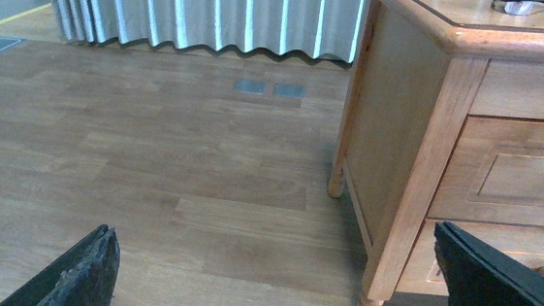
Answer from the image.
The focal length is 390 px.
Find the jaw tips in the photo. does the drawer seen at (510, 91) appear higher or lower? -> higher
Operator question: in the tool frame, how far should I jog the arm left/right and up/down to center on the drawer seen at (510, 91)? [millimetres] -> right 285 / down 71
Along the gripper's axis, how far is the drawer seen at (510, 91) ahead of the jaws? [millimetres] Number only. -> 311
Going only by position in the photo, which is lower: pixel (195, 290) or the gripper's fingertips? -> pixel (195, 290)
